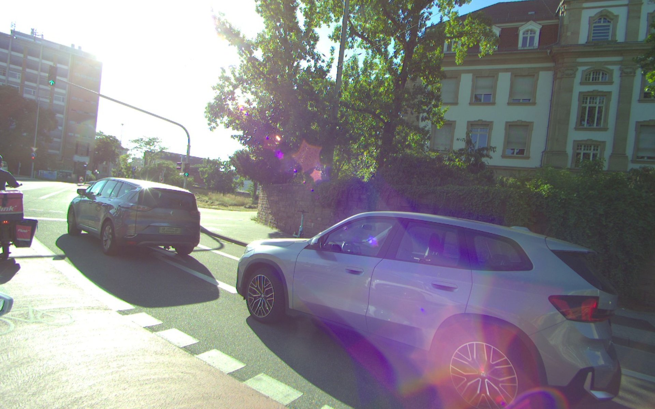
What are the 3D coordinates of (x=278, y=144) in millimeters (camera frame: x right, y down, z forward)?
(-3194, -4172, 21113)

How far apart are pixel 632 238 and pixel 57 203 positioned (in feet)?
79.6

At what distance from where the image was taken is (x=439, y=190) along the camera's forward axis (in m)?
10.4

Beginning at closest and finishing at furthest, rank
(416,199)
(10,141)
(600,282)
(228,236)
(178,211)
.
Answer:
(600,282) → (178,211) → (416,199) → (228,236) → (10,141)

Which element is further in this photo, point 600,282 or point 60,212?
point 60,212

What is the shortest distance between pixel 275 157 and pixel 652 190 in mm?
14927

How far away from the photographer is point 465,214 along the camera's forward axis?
389 inches

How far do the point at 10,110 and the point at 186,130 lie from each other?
87367mm

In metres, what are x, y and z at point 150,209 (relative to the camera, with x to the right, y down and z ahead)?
(-3.73, -0.09, 7.06)

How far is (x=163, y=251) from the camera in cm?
863

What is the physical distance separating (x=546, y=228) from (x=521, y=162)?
22351 millimetres

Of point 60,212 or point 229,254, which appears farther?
point 60,212

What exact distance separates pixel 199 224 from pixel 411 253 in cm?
587

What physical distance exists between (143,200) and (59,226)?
5732 mm

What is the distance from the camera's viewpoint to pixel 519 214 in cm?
885

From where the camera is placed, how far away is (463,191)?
984cm

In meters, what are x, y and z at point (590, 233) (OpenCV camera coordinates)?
(6.14, 0.46, 7.92)

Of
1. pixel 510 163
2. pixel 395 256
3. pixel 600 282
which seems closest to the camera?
pixel 600 282

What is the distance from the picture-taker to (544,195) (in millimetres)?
8603

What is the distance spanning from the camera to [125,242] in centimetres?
683

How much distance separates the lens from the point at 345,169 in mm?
49720

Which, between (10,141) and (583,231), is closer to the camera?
(583,231)

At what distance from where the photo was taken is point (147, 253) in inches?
319
